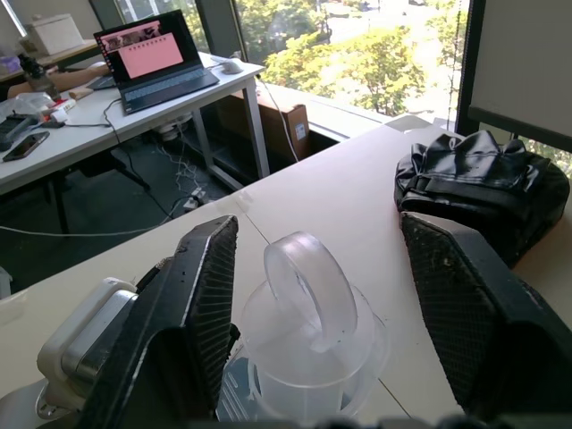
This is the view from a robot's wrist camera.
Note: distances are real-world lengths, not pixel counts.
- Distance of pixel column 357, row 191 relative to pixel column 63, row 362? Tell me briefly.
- Just about 0.482 m.
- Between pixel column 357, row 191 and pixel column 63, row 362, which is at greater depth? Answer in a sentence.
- Pixel column 357, row 191 is further away.
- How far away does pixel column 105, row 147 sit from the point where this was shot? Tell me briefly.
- About 1.036 m.
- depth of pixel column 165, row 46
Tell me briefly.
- Maybe 1.237 m.
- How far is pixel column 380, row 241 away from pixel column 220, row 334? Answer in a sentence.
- I'd say 0.416 m.
